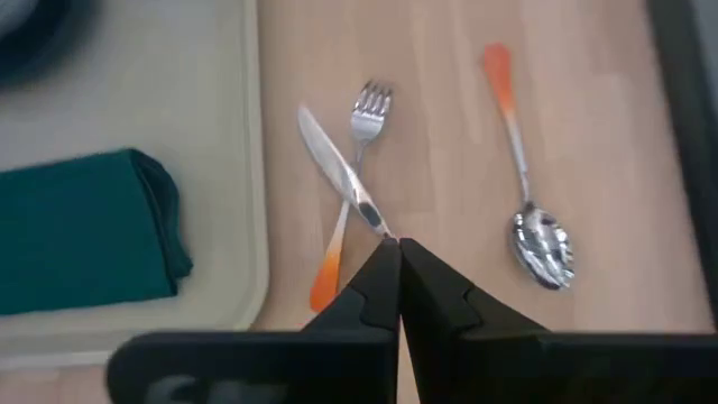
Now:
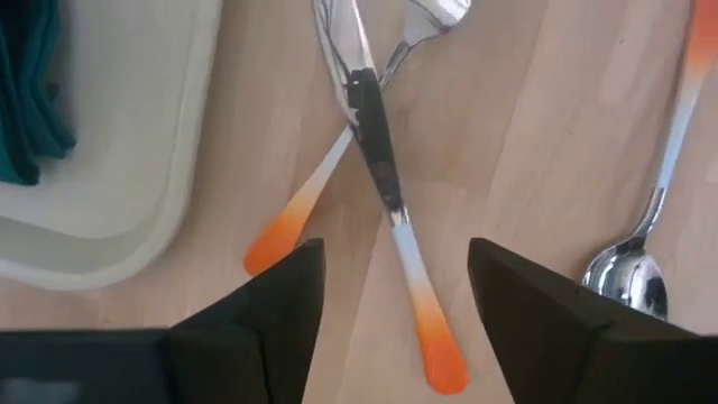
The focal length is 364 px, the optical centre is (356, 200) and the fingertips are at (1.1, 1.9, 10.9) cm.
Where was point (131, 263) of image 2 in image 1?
[243, 323]
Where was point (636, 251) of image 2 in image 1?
[531, 209]
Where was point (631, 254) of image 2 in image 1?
[528, 211]
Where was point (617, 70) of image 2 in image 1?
[472, 125]
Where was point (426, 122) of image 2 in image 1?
[386, 185]
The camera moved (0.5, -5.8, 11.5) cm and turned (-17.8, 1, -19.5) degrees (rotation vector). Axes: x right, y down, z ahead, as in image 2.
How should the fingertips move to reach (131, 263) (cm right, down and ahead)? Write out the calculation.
Match in image 1: (243, 323)
Lens distortion: small
Corrected for the turn = (243, 323) rotated by (17.8, -1, 19.5) degrees = (226, 164)
Disparity in y = 164 - 263 = -99 px
Pixels from centre = 164 - 200 = -36 px
Depth = (focal length * move down - pixels from centre * move ahead) / disparity = (364 * (-5.8) - (-36) * 11.5) / (-99) = (-2111.2 - (-414)) / (-99) = -1697.2 / (-99) = 17.1 cm
Right of the camera ≈ -10.7 cm
Down from the camera ≈ 3.0 cm
Offset = (right, down, depth) - fingertips = (-10.7, 3.0, 17.1) - (1.1, 1.9, 10.9) = (-11.8, 1.1, 6.2) cm
Between the fingers? no
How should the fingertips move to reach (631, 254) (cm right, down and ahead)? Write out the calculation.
Match in image 1: (528, 211)
Lens distortion: small
Corrected for the turn = (528, 211) rotated by (17.8, -1, 19.5) degrees = (528, 155)
Disparity in x = 528 - 631 = -103 px
Pixels from centre = 528 - 356 = 172 px
Depth = (focal length * move right - pixels from centre * move ahead) / disparity = (364 * 0.5 - 172 * 11.5) / (-103) = (182 - 1978) / (-103) = -1796 / (-103) = 17.4 cm
Right of the camera ≈ 13.3 cm
Down from the camera ≈ 2.6 cm
Offset = (right, down, depth) - fingertips = (13.3, 2.6, 17.4) - (1.1, 1.9, 10.9) = (12.2, 0.7, 6.5) cm
Between the fingers? no
